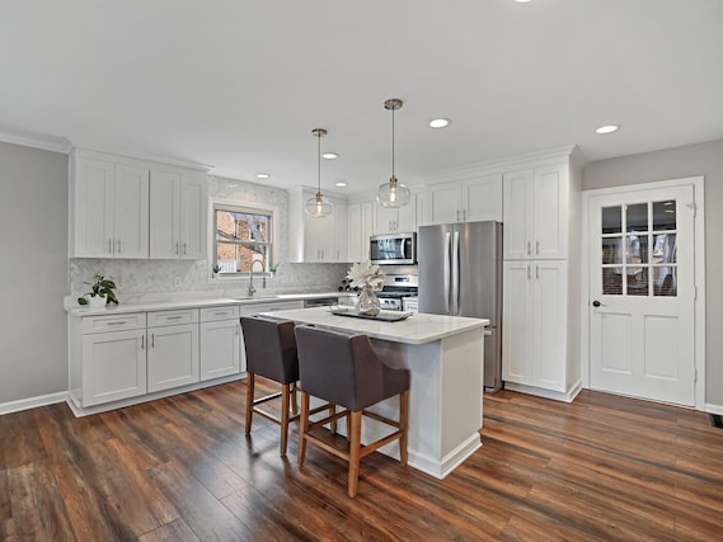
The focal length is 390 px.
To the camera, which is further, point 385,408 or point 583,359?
point 583,359

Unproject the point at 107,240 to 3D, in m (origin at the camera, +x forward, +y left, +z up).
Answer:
(3.71, 2.43, 0.29)

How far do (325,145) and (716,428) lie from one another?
4.03 m

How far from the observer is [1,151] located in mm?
3376

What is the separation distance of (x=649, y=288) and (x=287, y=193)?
4.44 meters

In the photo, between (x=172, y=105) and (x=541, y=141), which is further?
(x=541, y=141)

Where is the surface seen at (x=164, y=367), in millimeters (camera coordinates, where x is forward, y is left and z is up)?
(3814, 1933, -948)

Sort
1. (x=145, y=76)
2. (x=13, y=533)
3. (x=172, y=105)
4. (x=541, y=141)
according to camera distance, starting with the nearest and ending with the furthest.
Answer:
(x=13, y=533) < (x=145, y=76) < (x=172, y=105) < (x=541, y=141)

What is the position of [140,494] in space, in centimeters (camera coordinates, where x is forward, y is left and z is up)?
(221, 126, -127)

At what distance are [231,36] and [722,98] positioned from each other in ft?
10.3

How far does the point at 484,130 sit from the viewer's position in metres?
3.21

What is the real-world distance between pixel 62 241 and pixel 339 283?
371 cm

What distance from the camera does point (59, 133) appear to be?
3.31 metres

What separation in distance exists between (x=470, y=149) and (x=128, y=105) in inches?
112

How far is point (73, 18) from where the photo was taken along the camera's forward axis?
1787mm

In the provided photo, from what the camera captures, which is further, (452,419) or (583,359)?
(583,359)

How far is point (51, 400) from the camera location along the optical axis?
11.9 feet

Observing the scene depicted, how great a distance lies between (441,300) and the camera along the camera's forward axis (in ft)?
14.1

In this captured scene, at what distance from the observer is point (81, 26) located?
1.84 m

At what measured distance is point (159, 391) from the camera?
380 cm

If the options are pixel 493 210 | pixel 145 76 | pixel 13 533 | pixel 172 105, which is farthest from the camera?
pixel 493 210

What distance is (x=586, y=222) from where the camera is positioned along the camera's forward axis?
163 inches

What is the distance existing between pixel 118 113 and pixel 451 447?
332 centimetres
